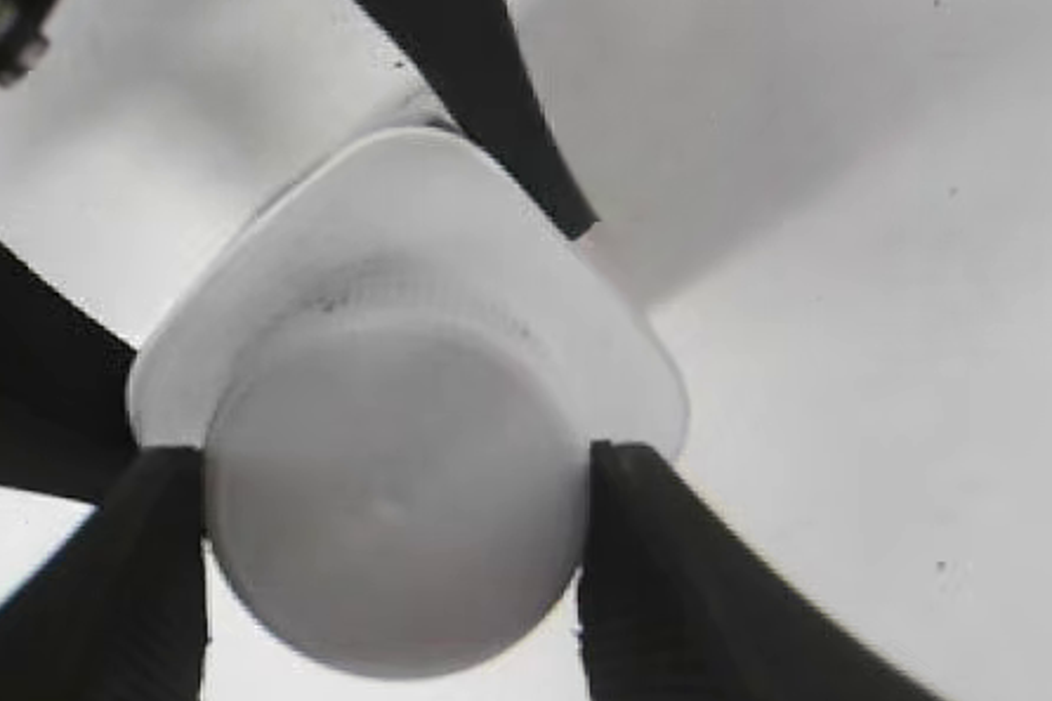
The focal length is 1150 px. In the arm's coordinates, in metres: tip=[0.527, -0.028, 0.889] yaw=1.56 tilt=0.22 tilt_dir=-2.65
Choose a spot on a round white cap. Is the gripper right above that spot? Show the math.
Round white cap: pixel (388, 496)
Going straight down, the gripper lands at: (400, 534)
Offset right in the image ≈ -0.001 m
Offset up in the image ≈ 0.006 m
Image right, in the arm's axes = (cos(yaw), sin(yaw)) = (cos(1.56), sin(1.56)) = (0.011, 1.000)
Image up, in the arm's axes = (-sin(yaw), cos(yaw)) = (-1.000, 0.011)
Move = offset right × image right + offset up × image up = -0.001 × (0.011, 1.000) + 0.006 × (-1.000, 0.011) = (-0.006, -0.001) m
Goal = tip + move = (0.527, -0.028) + (-0.006, -0.001) = (0.521, -0.029) m
Distance to move = √((-0.006)² + (-0.001)²) = 0.006 m
Lined up (within 0.02 m)? 0.006 < 0.02, so yes
